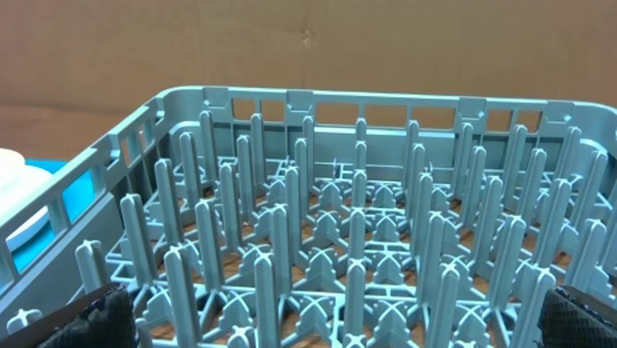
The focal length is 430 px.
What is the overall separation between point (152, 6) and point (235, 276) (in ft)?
1.39

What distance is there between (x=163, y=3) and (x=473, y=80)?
43.9cm

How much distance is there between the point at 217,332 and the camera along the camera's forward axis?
325 mm

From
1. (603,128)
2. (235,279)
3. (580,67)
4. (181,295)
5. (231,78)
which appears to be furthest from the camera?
(231,78)

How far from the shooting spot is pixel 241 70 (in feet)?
2.04

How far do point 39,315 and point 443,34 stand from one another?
50.8 centimetres

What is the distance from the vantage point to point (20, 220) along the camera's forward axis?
11.21 inches

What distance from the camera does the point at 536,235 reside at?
417mm

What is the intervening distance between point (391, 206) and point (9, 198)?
356 millimetres

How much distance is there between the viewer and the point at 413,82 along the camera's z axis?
579mm

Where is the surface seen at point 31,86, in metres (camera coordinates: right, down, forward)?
(-0.440, -0.141, 0.708)

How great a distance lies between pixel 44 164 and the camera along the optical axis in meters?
0.53

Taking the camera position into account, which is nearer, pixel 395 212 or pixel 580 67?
pixel 395 212

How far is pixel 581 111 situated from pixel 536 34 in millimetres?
138

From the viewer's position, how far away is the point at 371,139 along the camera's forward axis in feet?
1.58

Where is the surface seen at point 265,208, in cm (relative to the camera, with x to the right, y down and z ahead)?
(-4.4, 3.6, 46.4)

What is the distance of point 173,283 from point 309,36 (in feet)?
1.30

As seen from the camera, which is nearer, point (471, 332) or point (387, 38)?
point (471, 332)

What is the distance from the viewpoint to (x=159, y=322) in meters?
0.34

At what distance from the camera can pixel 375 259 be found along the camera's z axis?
0.38 meters

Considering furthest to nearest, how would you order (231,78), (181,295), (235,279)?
(231,78)
(235,279)
(181,295)

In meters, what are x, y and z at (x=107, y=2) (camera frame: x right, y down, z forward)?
(-0.284, -0.244, 0.615)

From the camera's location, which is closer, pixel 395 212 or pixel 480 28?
pixel 395 212
